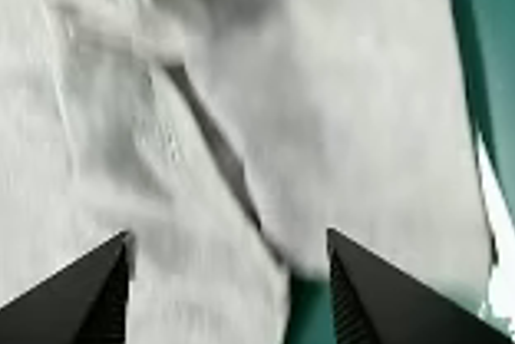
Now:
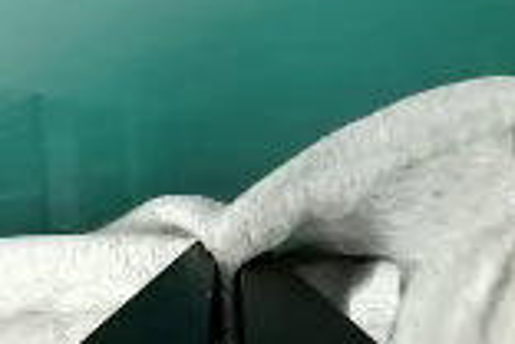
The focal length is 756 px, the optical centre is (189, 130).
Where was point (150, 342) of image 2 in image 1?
on the gripper
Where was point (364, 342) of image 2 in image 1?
on the gripper
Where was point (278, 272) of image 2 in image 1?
on the gripper
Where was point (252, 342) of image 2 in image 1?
on the gripper
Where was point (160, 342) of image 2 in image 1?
on the gripper
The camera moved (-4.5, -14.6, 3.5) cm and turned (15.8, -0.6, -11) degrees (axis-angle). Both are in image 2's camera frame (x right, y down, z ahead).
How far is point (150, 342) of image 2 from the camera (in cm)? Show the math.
Match in image 1: it moves with the camera, so can't triangulate
Depth: about 11.2 cm
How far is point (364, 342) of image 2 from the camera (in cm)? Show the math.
Match in image 1: it moves with the camera, so can't triangulate
Depth: about 11.1 cm
